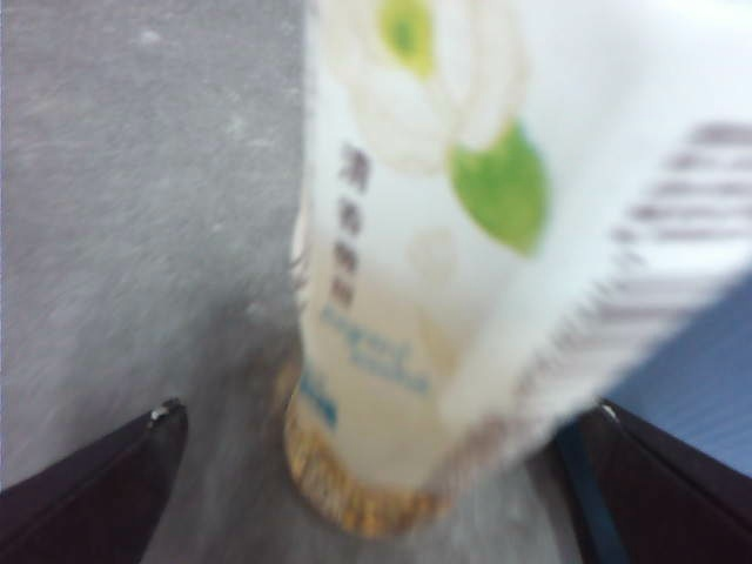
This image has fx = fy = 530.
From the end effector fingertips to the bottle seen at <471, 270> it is 6.6 cm.
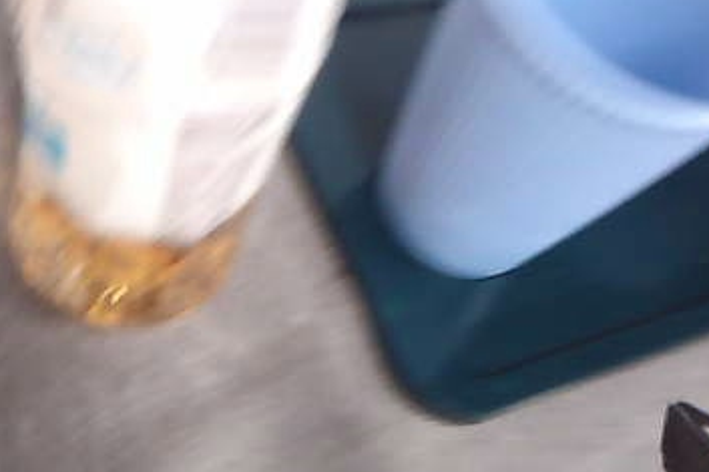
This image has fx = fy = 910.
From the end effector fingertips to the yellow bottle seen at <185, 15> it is 7.2 cm.
